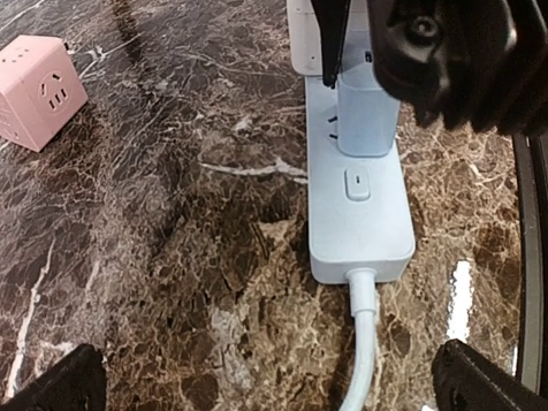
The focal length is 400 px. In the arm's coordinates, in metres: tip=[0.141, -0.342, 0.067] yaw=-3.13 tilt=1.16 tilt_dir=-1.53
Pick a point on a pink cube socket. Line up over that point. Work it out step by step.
Pink cube socket: at (28, 90)
Going straight down, the gripper lands at: (286, 401)
Error right in the image: about -0.160 m
Error up in the image: about 0.163 m
Image right, in the arm's axes = (cos(yaw), sin(yaw)) = (cos(-3.13), sin(-3.13)) = (-1.000, -0.012)
Image up, in the arm's axes = (-sin(yaw), cos(yaw)) = (0.012, -1.000)
Move = error right * image right + error up * image up = -0.160 * (-1.000, -0.012) + 0.163 * (0.012, -1.000) = (0.162, -0.161) m
Target = tip + move = (0.141, -0.342) + (0.162, -0.161) = (0.303, -0.503) m
Distance to move = sqrt(0.162^2 + (-0.161)^2) = 0.228 m
Lined up before the move (within 0.02 m)? 0.228 >= 0.02, so no
